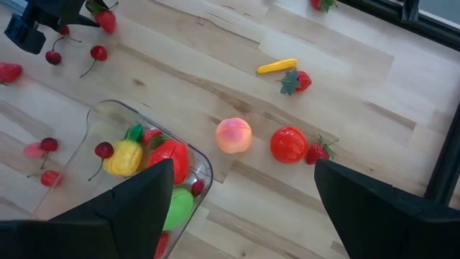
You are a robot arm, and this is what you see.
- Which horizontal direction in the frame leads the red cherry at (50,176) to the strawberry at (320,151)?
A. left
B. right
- B.
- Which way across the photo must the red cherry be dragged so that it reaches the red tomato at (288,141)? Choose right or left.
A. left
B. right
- B.
